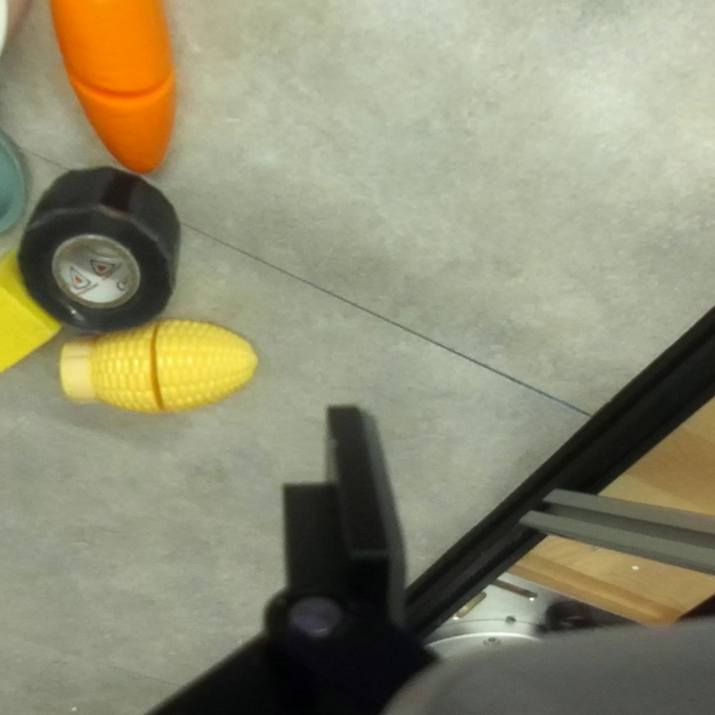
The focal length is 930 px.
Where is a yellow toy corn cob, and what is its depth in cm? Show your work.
Pixel: (166, 365)
Endpoints: (60, 371), (256, 361)
Apparent span = sqrt((256 - 60)^2 + (371 - 361)^2) = 196 px
Actual span ≈ 8.0 cm
Distance from the camera = focal length * actual span / apparent span = 930 * 8.0 / 196 = 38.0 cm
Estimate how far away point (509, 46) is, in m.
0.31
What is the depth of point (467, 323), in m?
0.39
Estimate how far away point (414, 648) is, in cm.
10.1
